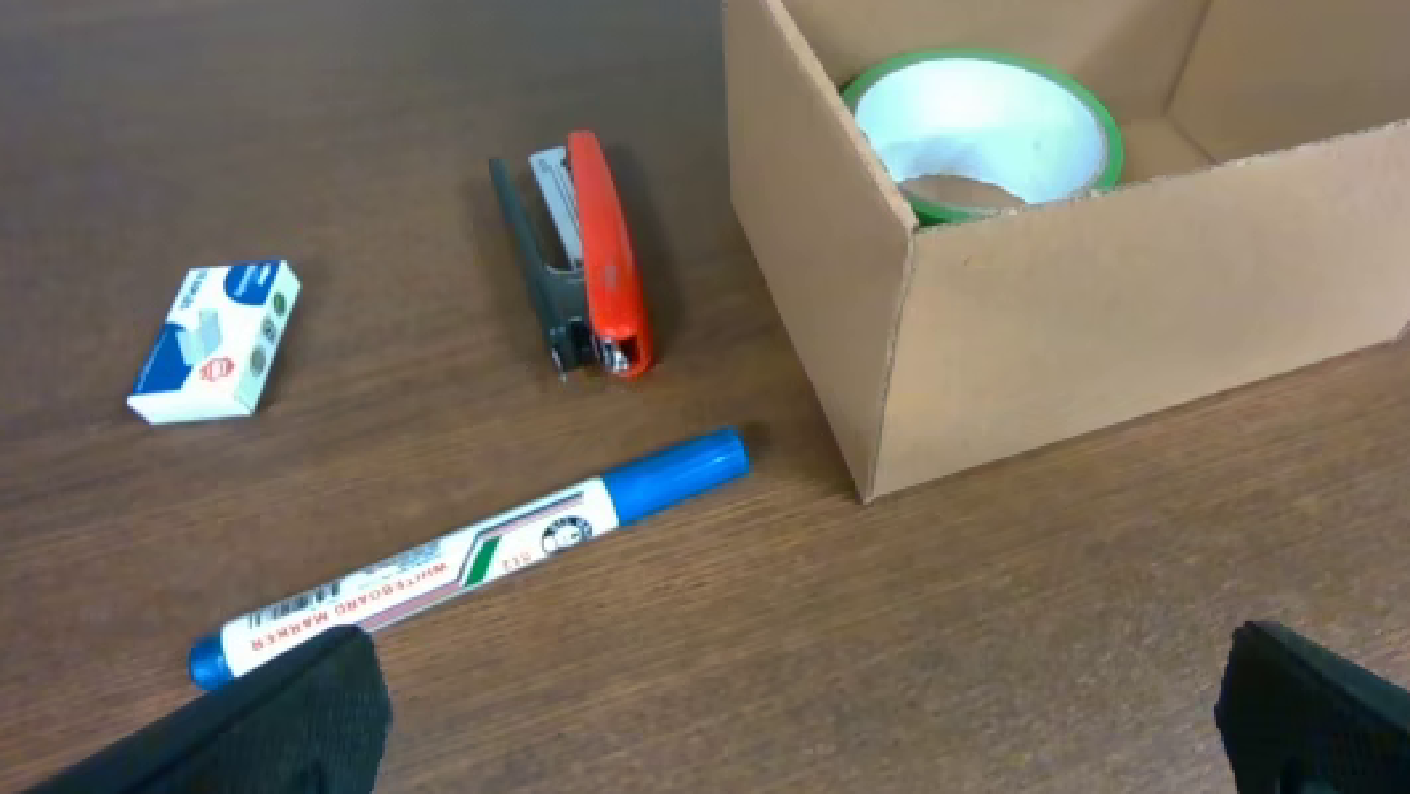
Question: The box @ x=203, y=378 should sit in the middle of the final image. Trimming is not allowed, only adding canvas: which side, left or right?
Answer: left

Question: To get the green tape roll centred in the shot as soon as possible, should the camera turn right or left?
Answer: right

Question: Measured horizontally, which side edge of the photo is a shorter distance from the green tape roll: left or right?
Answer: right

